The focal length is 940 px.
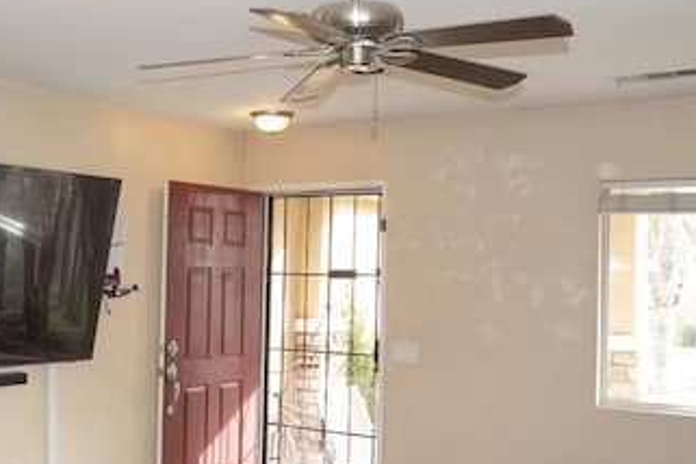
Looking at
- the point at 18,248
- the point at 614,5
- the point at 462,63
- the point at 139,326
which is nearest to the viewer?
the point at 462,63

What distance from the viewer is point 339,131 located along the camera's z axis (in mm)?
6147

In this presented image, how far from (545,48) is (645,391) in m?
2.19

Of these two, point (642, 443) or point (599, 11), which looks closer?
point (599, 11)

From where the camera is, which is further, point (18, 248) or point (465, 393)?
point (465, 393)

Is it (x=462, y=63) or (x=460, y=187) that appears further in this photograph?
(x=460, y=187)

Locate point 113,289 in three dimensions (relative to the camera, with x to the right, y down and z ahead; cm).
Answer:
(-136, 34, 537)

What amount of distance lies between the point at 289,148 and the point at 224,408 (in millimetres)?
1777

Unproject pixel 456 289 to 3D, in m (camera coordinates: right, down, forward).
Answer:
(0.63, 0.34, 5.73)

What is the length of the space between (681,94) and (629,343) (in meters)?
1.36

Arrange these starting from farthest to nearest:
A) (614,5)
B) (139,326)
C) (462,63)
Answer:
(139,326), (614,5), (462,63)

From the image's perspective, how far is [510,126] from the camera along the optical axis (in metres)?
5.61

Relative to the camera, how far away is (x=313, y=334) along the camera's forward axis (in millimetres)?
6413

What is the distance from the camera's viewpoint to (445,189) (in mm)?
5778

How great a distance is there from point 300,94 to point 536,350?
2.81 metres

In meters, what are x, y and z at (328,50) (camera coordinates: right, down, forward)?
(-0.06, -0.54, 2.81)

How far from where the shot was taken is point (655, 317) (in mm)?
5362

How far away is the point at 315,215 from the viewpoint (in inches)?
254

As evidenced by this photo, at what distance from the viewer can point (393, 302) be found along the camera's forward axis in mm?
5909

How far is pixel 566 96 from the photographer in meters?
5.20

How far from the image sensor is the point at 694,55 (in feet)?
14.0

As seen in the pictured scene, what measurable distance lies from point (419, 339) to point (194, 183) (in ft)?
5.60

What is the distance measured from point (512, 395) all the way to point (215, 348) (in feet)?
6.05
